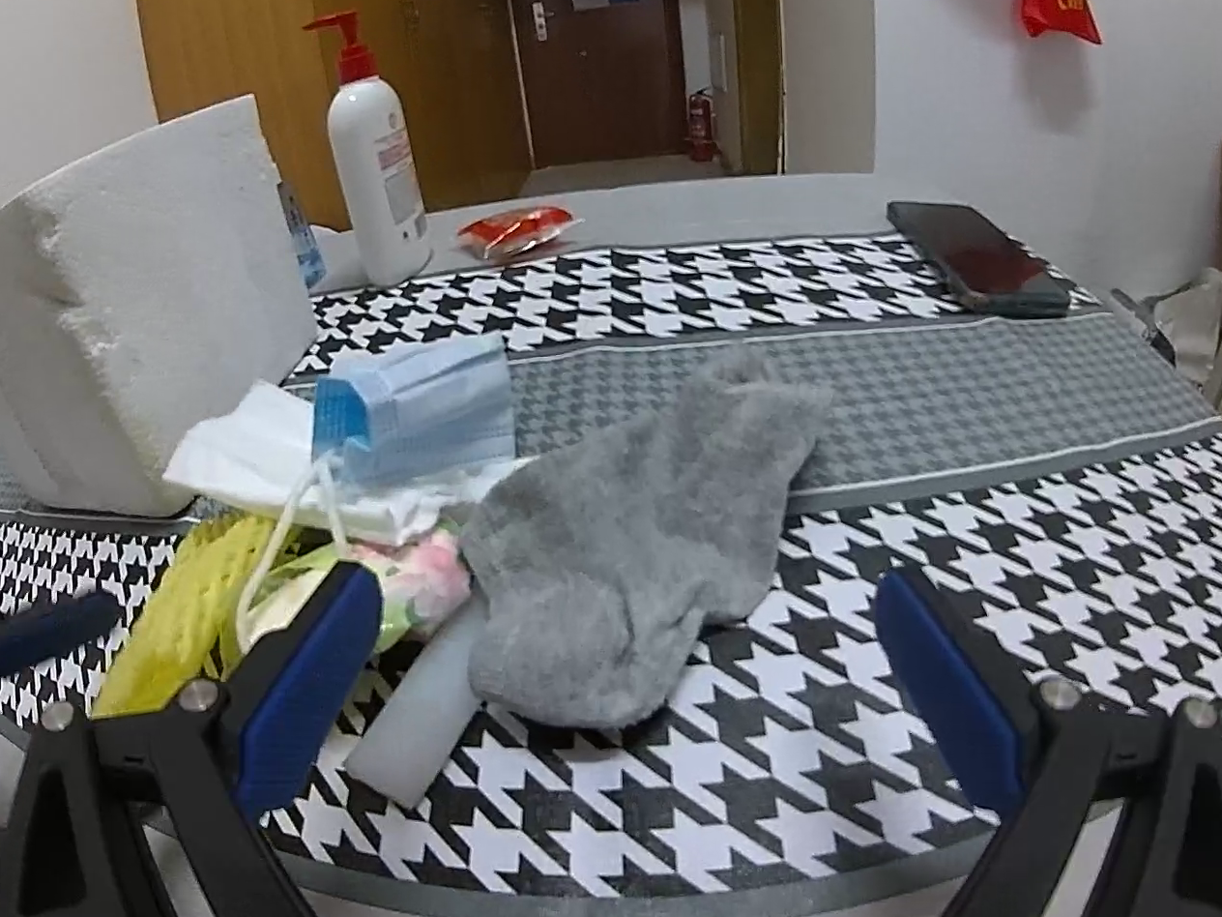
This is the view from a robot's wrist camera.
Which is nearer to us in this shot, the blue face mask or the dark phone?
the blue face mask
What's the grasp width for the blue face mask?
about 4.1cm
